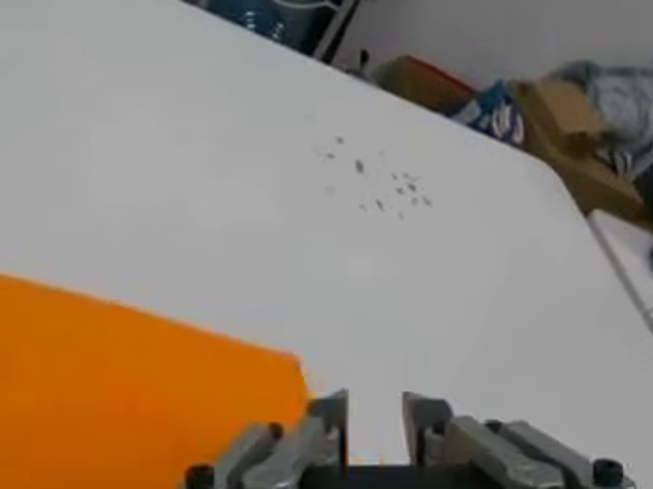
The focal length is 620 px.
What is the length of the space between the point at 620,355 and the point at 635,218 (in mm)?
1775

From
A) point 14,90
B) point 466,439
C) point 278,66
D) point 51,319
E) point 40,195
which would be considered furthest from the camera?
point 278,66

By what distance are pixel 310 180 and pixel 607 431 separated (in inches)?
11.51

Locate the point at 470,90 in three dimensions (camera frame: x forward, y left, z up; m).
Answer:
(2.175, -0.506, 0.538)

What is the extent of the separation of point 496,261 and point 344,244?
0.17 m

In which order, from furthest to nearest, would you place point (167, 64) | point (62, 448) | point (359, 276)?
point (167, 64) > point (359, 276) > point (62, 448)

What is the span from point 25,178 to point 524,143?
192.8cm

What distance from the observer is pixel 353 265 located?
425mm

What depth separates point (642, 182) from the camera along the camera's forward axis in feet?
7.33

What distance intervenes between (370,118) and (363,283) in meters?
0.22

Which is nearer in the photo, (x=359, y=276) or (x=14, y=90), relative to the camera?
(x=14, y=90)

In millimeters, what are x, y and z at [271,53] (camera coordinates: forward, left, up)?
(566, 49, 172)

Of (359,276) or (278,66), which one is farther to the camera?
(278,66)

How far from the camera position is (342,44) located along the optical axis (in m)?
2.00

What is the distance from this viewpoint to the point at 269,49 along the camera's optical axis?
1.868 ft

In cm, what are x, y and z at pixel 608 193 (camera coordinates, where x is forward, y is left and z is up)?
(203.7, -94.5, 16.9)

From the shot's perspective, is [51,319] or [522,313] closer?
[51,319]

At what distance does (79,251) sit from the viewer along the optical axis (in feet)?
1.03

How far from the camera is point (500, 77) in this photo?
2.19 metres

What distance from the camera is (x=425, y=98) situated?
213.8 centimetres

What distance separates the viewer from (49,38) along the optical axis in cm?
41.6

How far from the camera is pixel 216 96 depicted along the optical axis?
47.4 centimetres

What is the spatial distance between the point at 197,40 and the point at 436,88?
1716mm
